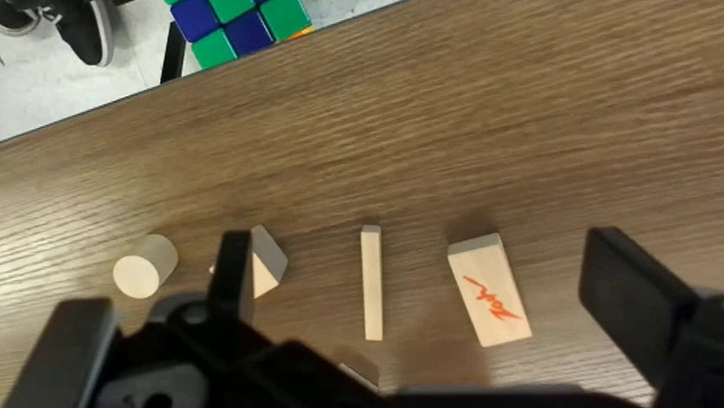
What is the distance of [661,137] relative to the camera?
0.32 meters

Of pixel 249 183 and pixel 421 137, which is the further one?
pixel 249 183

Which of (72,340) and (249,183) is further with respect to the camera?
(249,183)

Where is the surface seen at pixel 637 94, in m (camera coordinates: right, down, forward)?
(0.134, -0.054, 0.308)

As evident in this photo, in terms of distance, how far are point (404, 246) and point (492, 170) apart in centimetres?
6.6

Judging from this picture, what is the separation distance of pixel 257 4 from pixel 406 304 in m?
0.60

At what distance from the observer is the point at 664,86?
0.30m

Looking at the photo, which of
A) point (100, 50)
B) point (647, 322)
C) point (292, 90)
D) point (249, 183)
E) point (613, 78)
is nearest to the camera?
point (647, 322)

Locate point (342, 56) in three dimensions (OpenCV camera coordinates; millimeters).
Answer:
(-11, -78, 319)

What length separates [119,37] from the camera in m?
1.09

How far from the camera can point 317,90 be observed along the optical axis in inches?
12.90

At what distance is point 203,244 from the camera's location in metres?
0.37

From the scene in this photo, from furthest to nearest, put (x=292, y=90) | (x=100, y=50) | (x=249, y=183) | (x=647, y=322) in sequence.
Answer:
1. (x=100, y=50)
2. (x=249, y=183)
3. (x=292, y=90)
4. (x=647, y=322)

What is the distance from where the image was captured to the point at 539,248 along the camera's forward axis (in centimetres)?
34.3

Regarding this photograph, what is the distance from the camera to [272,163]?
346 millimetres

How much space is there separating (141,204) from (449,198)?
185 mm

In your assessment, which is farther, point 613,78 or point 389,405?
point 613,78

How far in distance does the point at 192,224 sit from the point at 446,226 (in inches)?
5.98

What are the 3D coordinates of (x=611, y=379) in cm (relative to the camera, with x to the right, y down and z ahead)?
(14.2, 10.0, 36.5)

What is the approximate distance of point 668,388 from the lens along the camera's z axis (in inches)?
3.69

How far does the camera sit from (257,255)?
0.34 metres

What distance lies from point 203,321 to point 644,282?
9.5cm

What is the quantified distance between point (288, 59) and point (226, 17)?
57.3 centimetres
